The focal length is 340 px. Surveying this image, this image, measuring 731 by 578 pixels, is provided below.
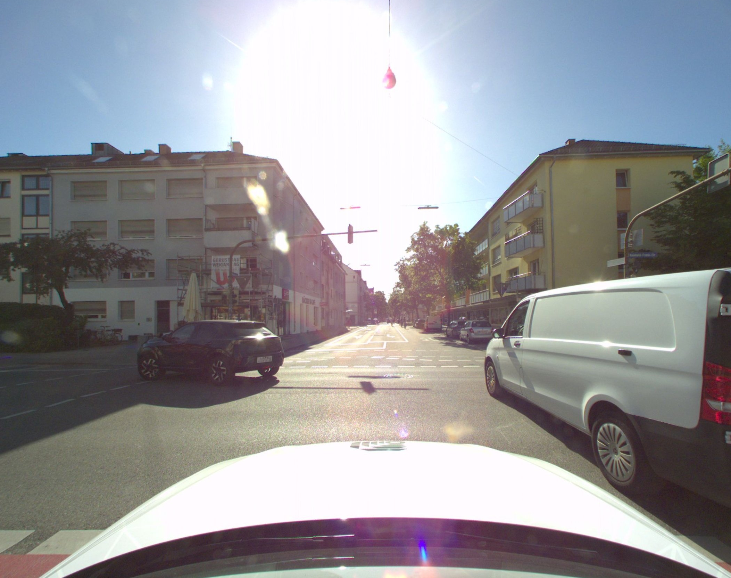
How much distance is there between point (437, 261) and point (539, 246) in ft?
27.2

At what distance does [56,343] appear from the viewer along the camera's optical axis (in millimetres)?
16896

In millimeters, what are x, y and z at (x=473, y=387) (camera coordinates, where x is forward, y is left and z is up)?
(6920, -2280, -2045)

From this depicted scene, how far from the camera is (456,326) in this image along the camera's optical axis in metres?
25.9

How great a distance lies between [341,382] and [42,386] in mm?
7181

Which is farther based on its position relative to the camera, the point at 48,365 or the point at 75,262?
the point at 75,262

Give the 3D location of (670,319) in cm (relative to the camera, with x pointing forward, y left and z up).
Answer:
(240, -223, -22)

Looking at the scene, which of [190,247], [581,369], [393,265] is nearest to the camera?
[581,369]

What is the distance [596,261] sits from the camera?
22056 millimetres

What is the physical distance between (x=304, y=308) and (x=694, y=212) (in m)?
27.5

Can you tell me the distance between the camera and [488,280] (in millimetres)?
39930

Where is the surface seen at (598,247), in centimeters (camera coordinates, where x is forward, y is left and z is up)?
(2212, -1541, 263)

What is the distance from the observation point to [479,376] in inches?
335

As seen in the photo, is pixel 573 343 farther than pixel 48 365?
No

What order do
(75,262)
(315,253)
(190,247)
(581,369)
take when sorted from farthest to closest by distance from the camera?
(315,253), (190,247), (75,262), (581,369)

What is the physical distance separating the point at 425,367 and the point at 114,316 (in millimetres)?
23692

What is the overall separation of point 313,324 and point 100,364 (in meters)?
22.3

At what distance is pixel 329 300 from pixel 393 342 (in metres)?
24.3

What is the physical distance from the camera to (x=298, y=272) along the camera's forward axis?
29931 millimetres

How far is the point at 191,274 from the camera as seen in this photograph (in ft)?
70.4

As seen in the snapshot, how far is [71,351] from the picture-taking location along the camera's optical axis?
1738 centimetres

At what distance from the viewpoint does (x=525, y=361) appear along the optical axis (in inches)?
181

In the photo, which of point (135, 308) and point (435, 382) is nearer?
point (435, 382)
